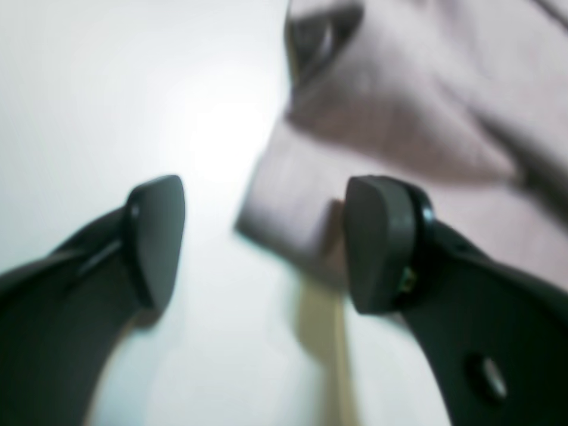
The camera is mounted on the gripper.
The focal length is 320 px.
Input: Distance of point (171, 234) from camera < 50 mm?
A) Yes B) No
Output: B
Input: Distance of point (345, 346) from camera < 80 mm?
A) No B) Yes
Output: A
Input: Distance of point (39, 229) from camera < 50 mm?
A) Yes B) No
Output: B
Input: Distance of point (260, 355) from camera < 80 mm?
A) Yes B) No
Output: B
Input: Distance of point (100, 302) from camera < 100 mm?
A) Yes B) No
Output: A
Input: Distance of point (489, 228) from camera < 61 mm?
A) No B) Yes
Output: A
